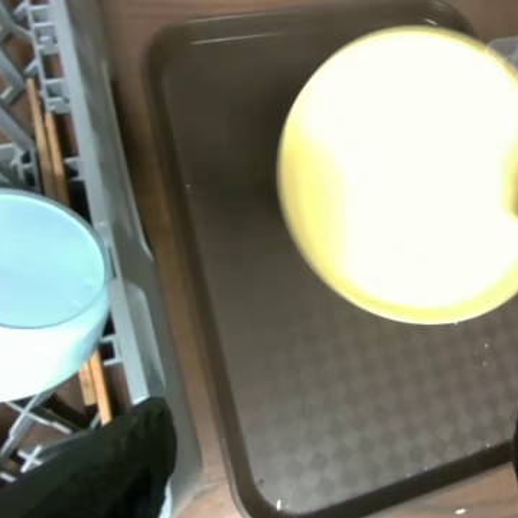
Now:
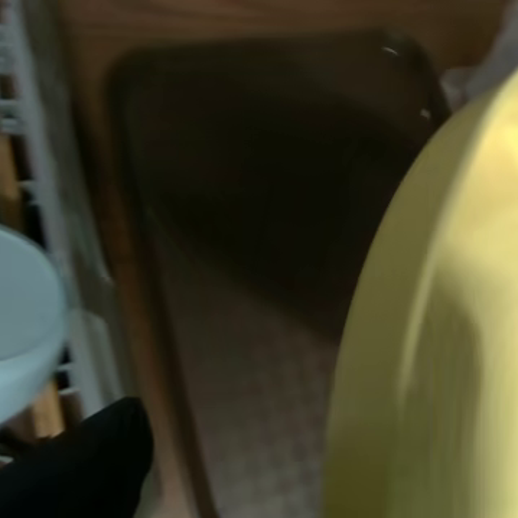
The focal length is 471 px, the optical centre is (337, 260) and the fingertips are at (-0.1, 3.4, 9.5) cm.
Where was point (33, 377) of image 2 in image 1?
[79, 345]
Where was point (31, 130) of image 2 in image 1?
[74, 107]
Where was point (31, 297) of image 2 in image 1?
[75, 267]
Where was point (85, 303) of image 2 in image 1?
[127, 274]
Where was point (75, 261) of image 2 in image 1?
[117, 233]
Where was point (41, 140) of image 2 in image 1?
[84, 117]
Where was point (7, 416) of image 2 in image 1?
[56, 382]
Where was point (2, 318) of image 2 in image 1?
[49, 286]
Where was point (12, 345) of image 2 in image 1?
[59, 311]
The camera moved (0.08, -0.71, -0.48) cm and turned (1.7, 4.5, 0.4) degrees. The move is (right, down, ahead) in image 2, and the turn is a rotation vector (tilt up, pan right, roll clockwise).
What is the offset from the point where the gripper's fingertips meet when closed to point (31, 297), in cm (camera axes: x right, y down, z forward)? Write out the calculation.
Match in image 1: (75, 267)
Lens distortion: small
With the camera's turn undone = (75, 267) rotated by (-1.7, -4.5, -0.4) degrees = (24, 284)
Parallax in y = 284 - 297 = -13 px
Pixels from centre = 284 - 260 = 24 px
Depth = (focal length × move down - pixels from centre × move ahead) / parallax = (471 × (-0.71) - 24 × (-0.48)) / (-13) = (-334.41 - (-11.52)) / (-13) = -322.89 / (-13) = 24.8 cm
Right of the camera ≈ -16.4 cm
Down from the camera ≈ 2.0 cm
Offset = (right, down, depth) - fingertips = (-16.4, 2.0, 24.8) - (-0.1, 3.4, 9.5) = (-16.3, -1.4, 15.3) cm
Would the fingertips close on that exact spot? no
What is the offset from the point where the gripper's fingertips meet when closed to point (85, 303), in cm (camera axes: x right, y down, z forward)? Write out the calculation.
Match in image 1: (127, 274)
Lens distortion: small
With the camera's turn undone = (127, 274) rotated by (-1.7, -4.5, -0.4) degrees = (81, 291)
Parallax in y = 291 - 303 = -12 px
Pixels from centre = 291 - 260 = 31 px
Depth = (focal length × move down - pixels from centre × move ahead) / parallax = (471 × (-0.71) - 31 × (-0.48)) / (-12) = (-334.41 - (-14.88)) / (-12) = -319.53 / (-12) = 26.6 cm
Right of the camera ≈ -14.4 cm
Down from the camera ≈ 2.5 cm
Offset = (right, down, depth) - fingertips = (-14.4, 2.5, 26.6) - (-0.1, 3.4, 9.5) = (-14.3, -0.9, 17.1) cm
Would the fingertips close on that exact spot? no
